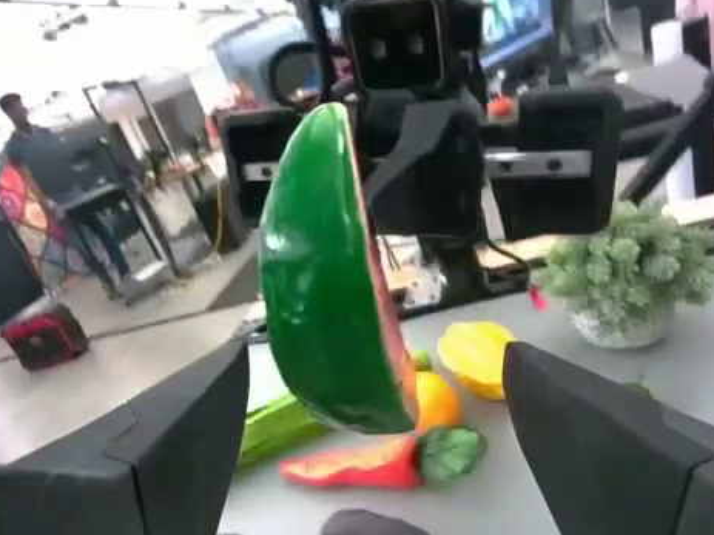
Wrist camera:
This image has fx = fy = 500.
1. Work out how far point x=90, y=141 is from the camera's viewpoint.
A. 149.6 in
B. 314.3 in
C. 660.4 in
A.
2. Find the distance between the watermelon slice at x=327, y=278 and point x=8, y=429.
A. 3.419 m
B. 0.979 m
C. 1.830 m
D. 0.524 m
A.
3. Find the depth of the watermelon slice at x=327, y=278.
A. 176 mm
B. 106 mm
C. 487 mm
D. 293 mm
B.
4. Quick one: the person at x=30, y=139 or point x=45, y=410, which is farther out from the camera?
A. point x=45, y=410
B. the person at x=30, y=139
B.
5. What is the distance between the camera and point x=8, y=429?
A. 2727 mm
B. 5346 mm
A.
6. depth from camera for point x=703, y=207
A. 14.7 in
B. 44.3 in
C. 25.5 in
C.
